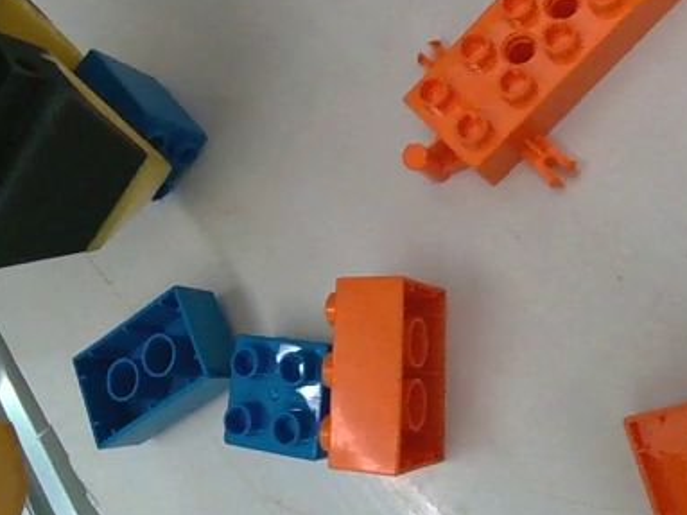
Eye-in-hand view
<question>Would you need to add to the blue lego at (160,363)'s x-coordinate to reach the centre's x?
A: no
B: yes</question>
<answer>B</answer>
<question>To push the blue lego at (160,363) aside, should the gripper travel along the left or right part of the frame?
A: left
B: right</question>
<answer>A</answer>
